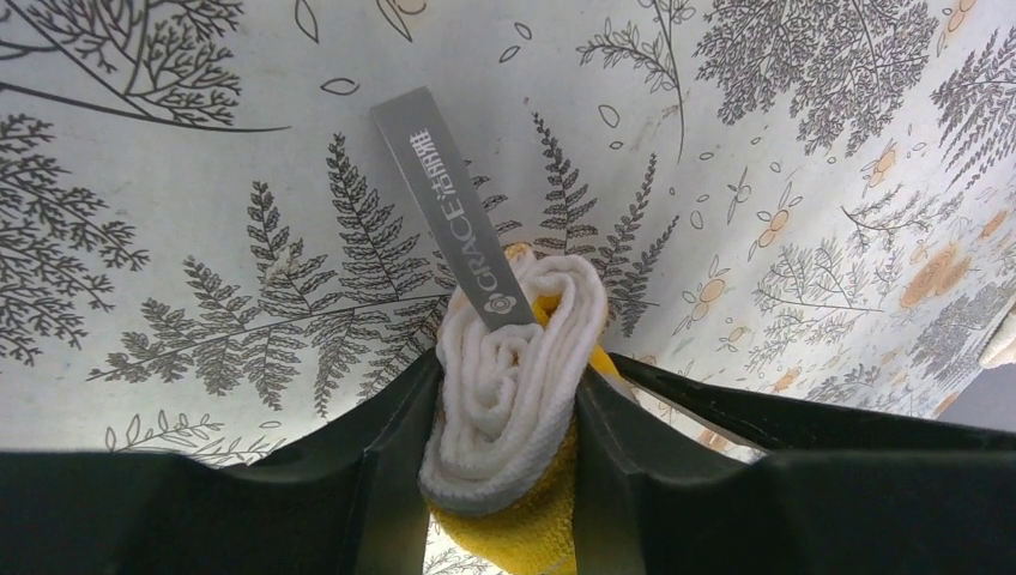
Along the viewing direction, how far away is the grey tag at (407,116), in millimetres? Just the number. 105
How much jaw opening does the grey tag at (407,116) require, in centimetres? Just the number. 1.2
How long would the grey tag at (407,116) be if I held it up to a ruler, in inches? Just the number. 2.2
